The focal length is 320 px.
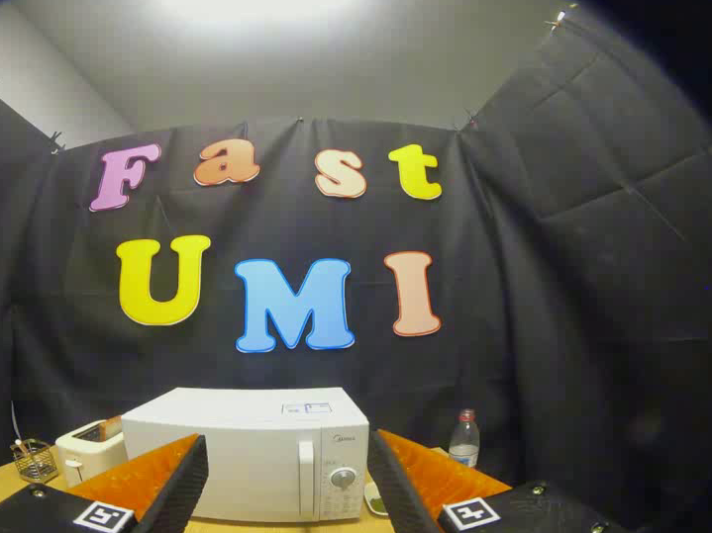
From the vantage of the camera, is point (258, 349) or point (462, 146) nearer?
point (258, 349)

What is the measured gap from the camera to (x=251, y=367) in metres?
0.79

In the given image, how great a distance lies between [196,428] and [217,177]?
2.967ft

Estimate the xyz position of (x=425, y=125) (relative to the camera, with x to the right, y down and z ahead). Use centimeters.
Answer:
(33.3, -72.0, 129.4)

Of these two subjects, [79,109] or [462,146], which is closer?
[462,146]

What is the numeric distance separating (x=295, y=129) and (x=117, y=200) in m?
0.71

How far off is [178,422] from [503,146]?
4.019 feet

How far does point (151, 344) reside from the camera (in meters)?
0.75

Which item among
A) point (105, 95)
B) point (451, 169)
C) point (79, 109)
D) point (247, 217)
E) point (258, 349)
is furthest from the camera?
point (105, 95)

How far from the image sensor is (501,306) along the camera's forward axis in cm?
92.4

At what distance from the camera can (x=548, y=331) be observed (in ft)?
2.49

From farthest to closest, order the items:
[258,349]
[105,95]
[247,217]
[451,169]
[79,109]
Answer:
1. [105,95]
2. [79,109]
3. [451,169]
4. [247,217]
5. [258,349]

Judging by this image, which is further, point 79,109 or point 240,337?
point 79,109

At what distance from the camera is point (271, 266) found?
887 mm

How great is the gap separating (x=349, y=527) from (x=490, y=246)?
0.95 m

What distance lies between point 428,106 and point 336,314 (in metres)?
2.01

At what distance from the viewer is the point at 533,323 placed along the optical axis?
802 millimetres

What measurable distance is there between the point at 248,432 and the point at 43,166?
4.542 ft

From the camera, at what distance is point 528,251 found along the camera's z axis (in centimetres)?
88.5

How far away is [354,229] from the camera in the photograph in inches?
38.90

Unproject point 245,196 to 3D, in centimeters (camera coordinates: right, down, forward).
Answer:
(-33.8, -26.5, 96.6)

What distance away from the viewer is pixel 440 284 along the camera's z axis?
0.97m

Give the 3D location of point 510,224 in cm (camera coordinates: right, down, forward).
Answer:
(50.1, -16.6, 95.8)
